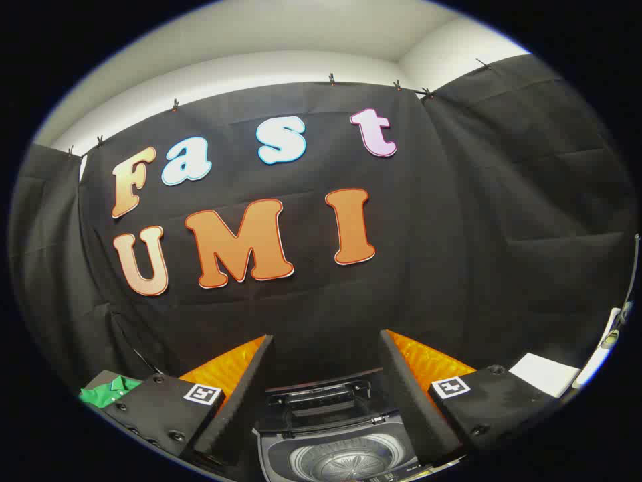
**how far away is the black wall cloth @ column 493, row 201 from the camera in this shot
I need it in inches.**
31.1 inches

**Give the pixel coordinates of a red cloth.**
not in view

